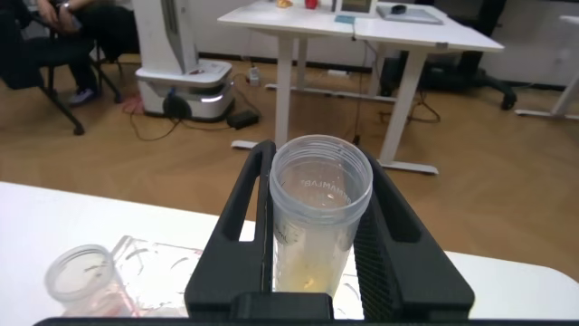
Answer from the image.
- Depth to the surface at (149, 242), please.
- Roughly 0.32 m.
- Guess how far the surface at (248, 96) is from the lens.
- It's roughly 2.36 m from the lens.
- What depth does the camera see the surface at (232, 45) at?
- Roughly 3.11 m from the viewpoint.
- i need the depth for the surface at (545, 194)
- It's roughly 1.56 m from the lens.
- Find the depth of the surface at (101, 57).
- 2.74 m or so.
